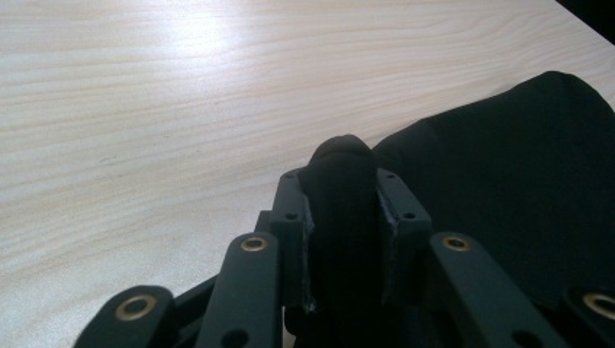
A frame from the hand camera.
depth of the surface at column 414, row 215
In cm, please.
Approximately 7.7 cm.
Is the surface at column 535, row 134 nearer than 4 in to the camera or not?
No.
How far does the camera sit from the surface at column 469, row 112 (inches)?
Approximately 9.1 in.
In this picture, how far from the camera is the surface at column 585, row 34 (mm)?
Approximately 425 mm.
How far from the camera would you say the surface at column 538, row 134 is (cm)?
Approximately 24.5 cm.
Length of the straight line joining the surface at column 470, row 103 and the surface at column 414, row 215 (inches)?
Approximately 8.1 in.
